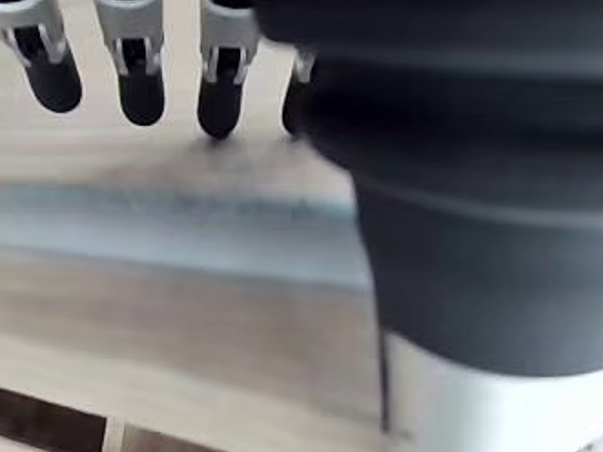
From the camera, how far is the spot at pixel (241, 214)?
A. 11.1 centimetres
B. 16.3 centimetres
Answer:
A
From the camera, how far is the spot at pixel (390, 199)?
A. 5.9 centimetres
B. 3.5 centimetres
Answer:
A
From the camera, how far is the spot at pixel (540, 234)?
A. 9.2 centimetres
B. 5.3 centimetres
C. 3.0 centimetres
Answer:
B
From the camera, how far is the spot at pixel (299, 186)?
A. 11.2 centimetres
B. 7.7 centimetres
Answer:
A
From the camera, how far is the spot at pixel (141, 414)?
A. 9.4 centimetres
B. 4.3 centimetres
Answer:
A
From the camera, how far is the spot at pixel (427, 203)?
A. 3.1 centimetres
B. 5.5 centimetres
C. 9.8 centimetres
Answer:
B
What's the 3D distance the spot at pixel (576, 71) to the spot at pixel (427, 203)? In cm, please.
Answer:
1.6 centimetres.
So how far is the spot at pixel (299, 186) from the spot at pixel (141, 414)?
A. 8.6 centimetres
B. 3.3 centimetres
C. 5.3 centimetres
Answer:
C
